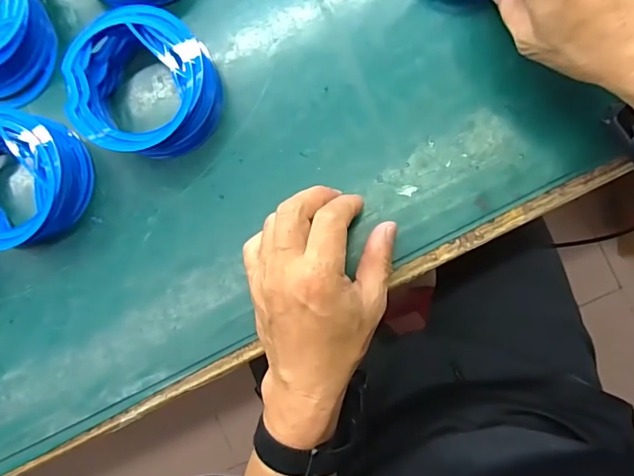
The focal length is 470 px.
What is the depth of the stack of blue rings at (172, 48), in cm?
34.8
